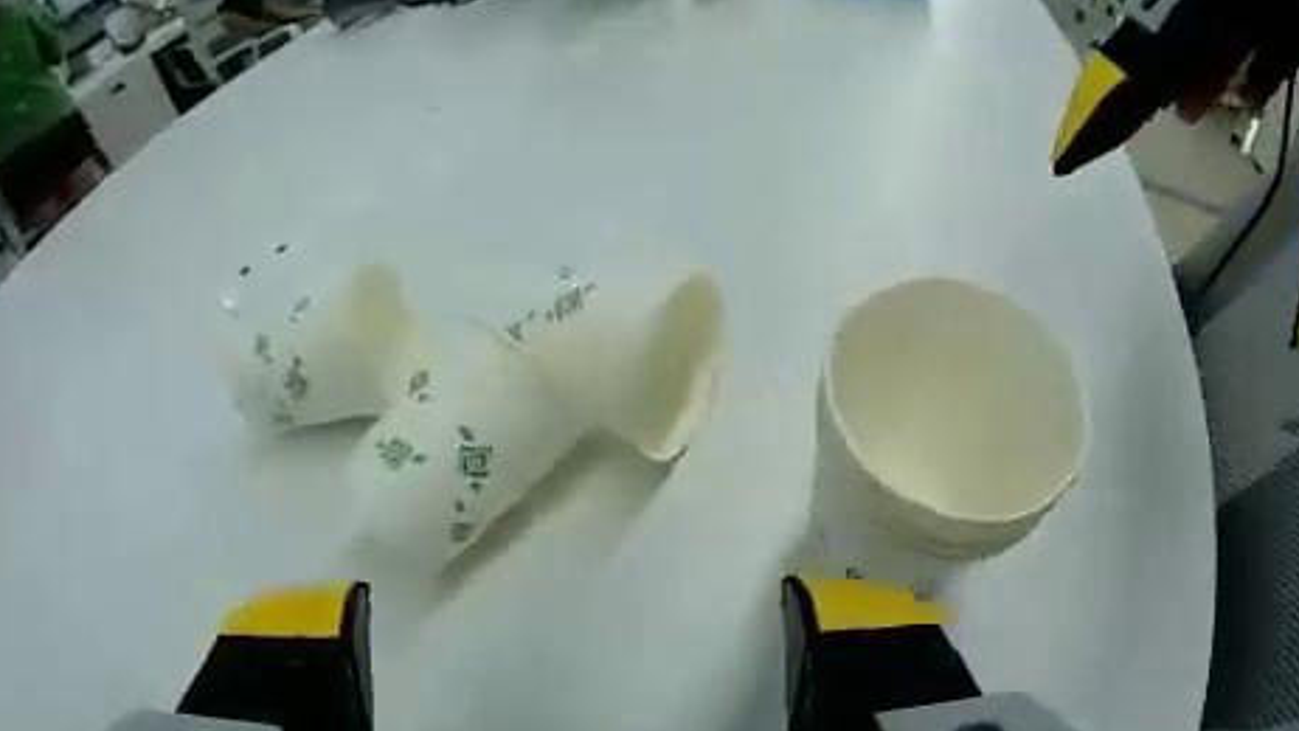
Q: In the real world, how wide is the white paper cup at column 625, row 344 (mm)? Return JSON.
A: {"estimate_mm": 60}
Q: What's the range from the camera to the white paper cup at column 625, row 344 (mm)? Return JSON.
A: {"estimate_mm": 208}
